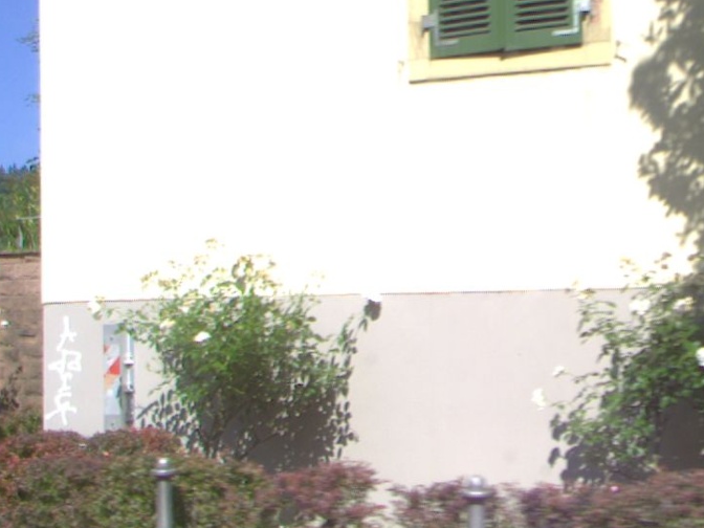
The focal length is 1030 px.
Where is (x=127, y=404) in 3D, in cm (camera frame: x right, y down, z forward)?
(-163, 100, 773)

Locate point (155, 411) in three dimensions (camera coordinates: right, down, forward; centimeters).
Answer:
(-142, 104, 769)

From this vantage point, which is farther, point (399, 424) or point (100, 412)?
point (100, 412)

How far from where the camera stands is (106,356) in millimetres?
7749

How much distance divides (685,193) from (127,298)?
4.10 meters

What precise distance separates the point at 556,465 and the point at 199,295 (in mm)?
2663

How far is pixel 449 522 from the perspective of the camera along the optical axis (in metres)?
6.56

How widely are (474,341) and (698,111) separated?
6.39 ft

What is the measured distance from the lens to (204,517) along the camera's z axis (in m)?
4.45

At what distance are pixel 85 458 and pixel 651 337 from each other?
3.49 metres

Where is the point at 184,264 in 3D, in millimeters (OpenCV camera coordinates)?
(-1100, 16, 7128)

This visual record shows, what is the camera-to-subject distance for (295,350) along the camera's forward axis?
665cm

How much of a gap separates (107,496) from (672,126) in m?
3.80

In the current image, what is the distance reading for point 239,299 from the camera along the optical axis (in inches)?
284

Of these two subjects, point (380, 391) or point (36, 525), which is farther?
point (380, 391)

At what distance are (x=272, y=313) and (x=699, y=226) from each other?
260 centimetres

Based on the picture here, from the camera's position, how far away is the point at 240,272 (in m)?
7.34

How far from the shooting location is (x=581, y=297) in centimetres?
543

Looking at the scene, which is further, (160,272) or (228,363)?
(160,272)

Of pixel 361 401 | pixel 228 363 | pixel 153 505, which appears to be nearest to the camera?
pixel 153 505

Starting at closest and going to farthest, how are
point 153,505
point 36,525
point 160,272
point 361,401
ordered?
point 153,505, point 36,525, point 361,401, point 160,272

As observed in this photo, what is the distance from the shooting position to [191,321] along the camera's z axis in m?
6.88

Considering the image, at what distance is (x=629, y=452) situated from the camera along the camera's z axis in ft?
18.0
